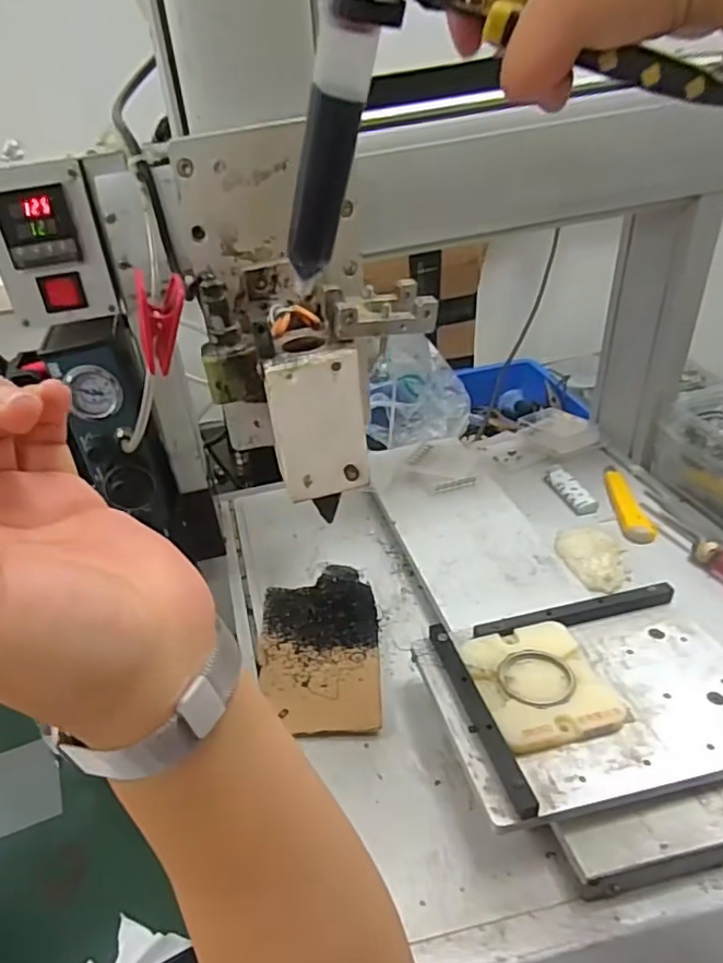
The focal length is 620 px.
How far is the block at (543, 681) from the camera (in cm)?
40.8
